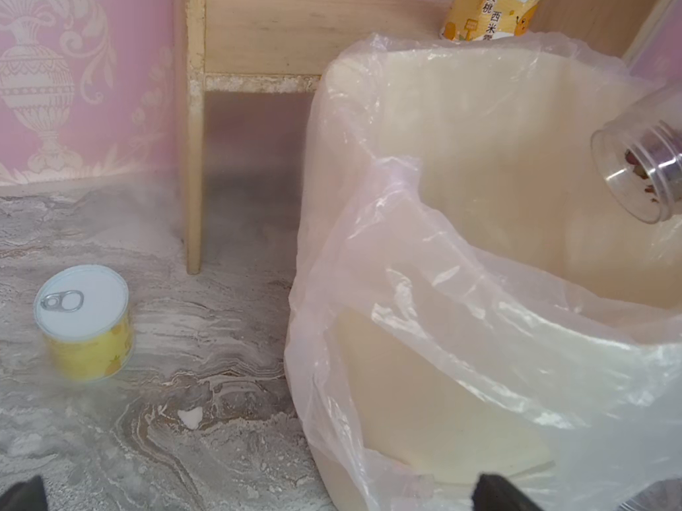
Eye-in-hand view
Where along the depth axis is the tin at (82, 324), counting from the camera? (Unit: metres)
0.324 m

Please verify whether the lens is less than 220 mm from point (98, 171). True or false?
false

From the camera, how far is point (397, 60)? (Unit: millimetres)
283 mm

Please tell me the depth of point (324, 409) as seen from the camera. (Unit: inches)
8.7 in

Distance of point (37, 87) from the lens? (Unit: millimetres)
446 mm

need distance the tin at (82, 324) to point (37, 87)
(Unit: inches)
11.6 in

